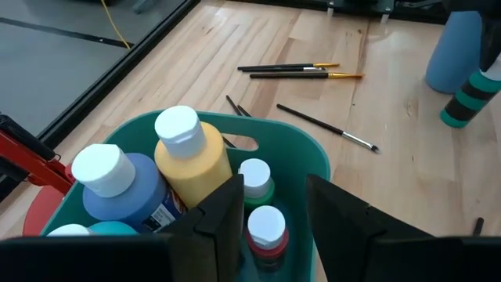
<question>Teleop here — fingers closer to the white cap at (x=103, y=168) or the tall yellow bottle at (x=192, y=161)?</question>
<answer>tall yellow bottle</answer>
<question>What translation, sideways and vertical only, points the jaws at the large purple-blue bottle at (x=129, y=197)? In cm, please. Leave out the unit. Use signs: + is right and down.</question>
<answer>(-8.6, +2.9)</answer>
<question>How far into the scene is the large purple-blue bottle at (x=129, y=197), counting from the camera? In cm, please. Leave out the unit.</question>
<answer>15.6</answer>
